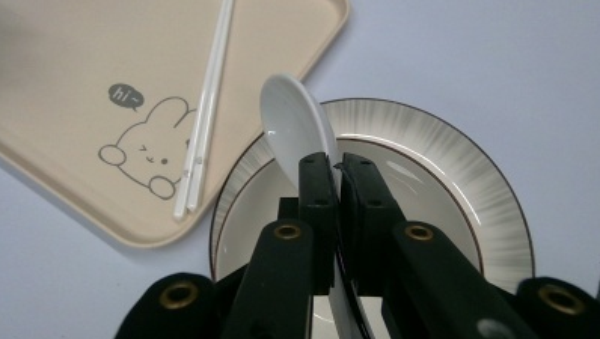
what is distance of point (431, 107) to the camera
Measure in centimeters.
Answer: approx. 25.4 cm
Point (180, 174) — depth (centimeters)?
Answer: approx. 23.2 cm
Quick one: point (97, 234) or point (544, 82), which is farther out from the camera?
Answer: point (544, 82)
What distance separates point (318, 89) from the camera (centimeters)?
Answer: approx. 26.0 cm
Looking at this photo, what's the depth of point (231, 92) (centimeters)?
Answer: approx. 25.7 cm
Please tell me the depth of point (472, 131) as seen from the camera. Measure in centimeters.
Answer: approx. 24.6 cm
